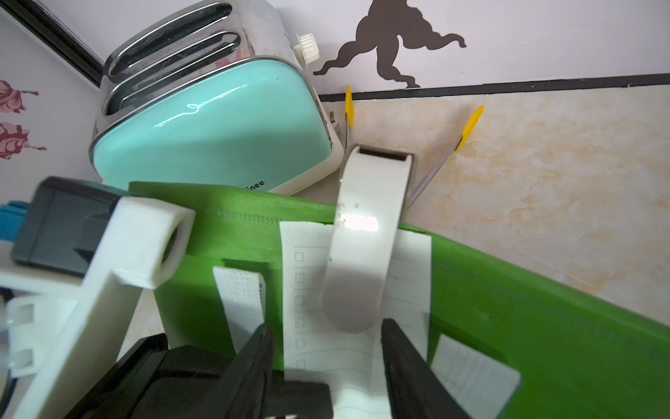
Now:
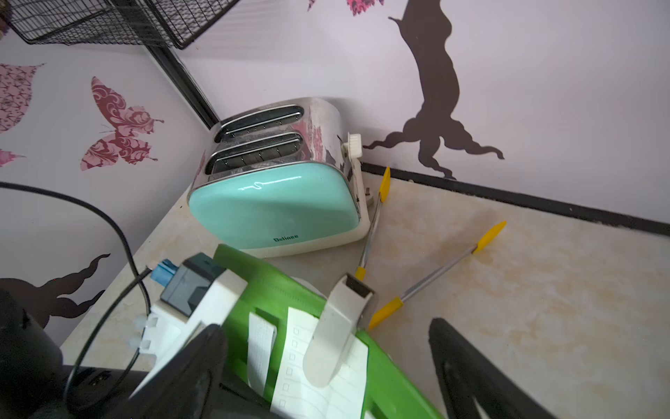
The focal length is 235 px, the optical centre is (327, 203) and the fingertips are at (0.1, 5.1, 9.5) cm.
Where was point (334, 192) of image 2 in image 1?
[298, 101]
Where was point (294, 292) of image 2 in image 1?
[276, 211]
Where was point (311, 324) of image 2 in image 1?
[322, 237]
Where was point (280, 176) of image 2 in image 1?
[218, 89]
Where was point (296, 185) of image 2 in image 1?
[245, 100]
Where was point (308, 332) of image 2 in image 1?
[320, 251]
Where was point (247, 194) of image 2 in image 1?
[177, 130]
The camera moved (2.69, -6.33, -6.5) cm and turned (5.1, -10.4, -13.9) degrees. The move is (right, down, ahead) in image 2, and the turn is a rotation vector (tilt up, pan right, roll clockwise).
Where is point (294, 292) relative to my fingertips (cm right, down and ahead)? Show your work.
Same point in image 1: (276, 211)
Lens distortion: small
With the camera's turn undone = (276, 211) rotated by (-5.1, 10.4, 13.9) degrees = (316, 224)
Disparity in y = 224 − 292 = -68 px
Pixels from centre = 224 − 203 = 21 px
Depth = (focal length × move down − pixels from centre × move ahead) ÷ disparity = (235 × (-6.33) − 21 × (-6.5)) ÷ (-68) = (-1487.55 − (-136.5)) ÷ (-68) = -1351.05 ÷ (-68) = 19.9 cm
Right of the camera ≈ -2.8 cm
Down from the camera ≈ 7.1 cm
From the fingertips = (right, down, depth) − fingertips = (-2.8, 7.1, 19.9) − (0.1, 5.1, 9.5) = (-2.9, 2.0, 10.4) cm
Between the fingers? no
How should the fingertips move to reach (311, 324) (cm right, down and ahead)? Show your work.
Same point in image 1: (322, 237)
Lens distortion: small, but non-square pixels can throw off triangulation
Estimated depth ≈ 18.6 cm
Right of the camera ≈ -1.3 cm
Down from the camera ≈ 9.0 cm
From the fingertips = (right, down, depth) − fingertips = (-1.3, 9.0, 18.6) − (0.1, 5.1, 9.5) = (-1.4, 3.9, 9.1) cm
Between the fingers? no
